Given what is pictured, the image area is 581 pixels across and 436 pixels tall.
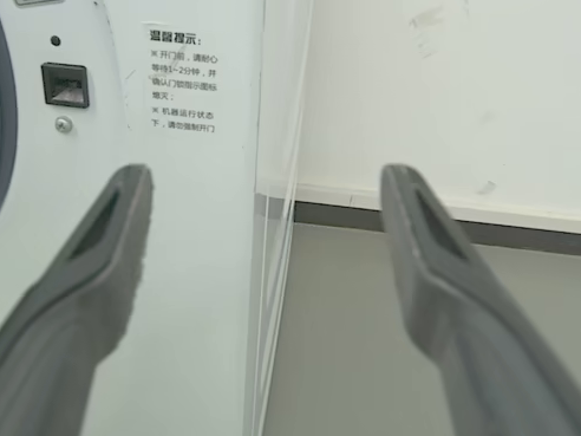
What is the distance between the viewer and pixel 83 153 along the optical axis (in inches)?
11.88

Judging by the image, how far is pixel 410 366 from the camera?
793 mm

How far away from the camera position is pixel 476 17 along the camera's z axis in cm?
79.7

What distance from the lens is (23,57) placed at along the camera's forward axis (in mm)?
275

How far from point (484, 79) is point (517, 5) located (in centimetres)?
11.3

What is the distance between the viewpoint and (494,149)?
0.908m

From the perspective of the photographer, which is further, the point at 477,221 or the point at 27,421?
the point at 477,221

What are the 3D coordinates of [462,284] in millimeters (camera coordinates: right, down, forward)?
(24, 9, 84)

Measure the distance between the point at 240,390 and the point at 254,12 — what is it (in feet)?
0.764

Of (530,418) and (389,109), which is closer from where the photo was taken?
(530,418)

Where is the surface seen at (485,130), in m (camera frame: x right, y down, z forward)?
(0.294, -0.134, 0.891)

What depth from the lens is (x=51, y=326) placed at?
7.8cm

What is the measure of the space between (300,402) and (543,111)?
0.537 meters

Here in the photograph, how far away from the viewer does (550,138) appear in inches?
34.89

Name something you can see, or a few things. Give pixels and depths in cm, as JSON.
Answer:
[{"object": "dark baseboard", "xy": [509, 232], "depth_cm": 97.9}]

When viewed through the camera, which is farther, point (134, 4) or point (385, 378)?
point (385, 378)

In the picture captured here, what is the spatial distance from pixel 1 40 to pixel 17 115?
41mm

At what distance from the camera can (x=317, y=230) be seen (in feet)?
3.372
